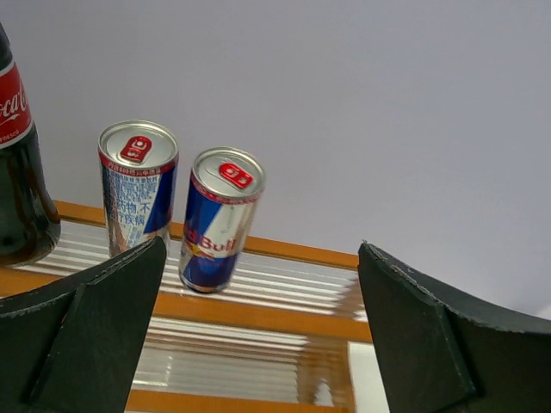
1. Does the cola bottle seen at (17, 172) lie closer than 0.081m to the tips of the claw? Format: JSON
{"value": false}
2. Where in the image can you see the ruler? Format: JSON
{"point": null}
